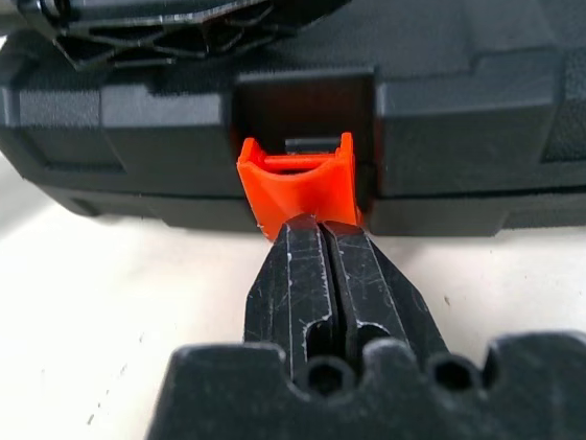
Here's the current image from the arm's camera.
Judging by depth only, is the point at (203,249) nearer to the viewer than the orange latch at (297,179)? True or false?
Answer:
False
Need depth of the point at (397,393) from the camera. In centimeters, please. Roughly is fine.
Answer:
About 5cm.
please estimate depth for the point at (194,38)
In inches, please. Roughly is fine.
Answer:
About 4in from the camera.
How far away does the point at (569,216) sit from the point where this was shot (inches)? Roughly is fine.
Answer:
I'd say 5in.
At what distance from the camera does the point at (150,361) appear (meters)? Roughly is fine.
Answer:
I'd estimate 0.13m.
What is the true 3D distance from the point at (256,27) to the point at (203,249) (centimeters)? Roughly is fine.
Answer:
The distance is about 8cm.
